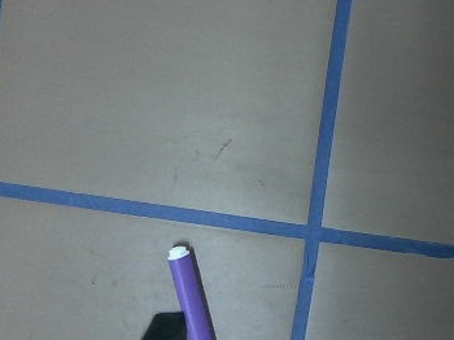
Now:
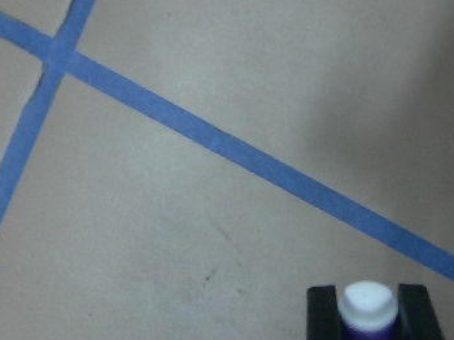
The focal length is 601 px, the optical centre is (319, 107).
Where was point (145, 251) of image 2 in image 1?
[52, 280]
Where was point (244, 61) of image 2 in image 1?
[71, 150]
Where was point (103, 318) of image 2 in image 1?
[40, 332]
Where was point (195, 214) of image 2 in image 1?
[73, 247]
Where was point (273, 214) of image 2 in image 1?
[116, 230]
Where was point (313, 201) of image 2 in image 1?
[135, 214]
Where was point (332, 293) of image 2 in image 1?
on the gripper
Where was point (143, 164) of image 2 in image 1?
[35, 228]
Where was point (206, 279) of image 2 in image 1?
[93, 283]
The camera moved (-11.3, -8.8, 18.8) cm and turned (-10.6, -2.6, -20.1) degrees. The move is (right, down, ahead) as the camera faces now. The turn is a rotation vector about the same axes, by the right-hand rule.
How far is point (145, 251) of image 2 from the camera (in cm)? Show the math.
Same point in image 1: (52, 280)
Lens distortion: small
Corrected for the turn = (52, 280) rotated by (10.6, 2.6, 20.1) degrees = (66, 72)
Disparity in y = 72 - 251 = -179 px
Pixels from centre = 72 - 107 = -35 px
Depth = (focal length * move down - pixels from centre * move ahead) / disparity = (601 * (-8.8) - (-35) * 18.8) / (-179) = (-5288.8 - (-658)) / (-179) = -4630.8 / (-179) = 25.9 cm
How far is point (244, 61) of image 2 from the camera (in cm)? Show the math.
Same point in image 1: (71, 150)
Lens distortion: small
Corrected for the turn = (71, 150) rotated by (10.6, 2.6, 20.1) degrees = (118, -43)
Disparity in x = 118 - 244 = -126 px
Pixels from centre = 118 - 319 = -201 px
Depth = (focal length * move right - pixels from centre * move ahead) / disparity = (601 * (-11.3) - (-201) * 18.8) / (-126) = (-6791.3 - (-3778.8)) / (-126) = -3012.5 / (-126) = 23.9 cm
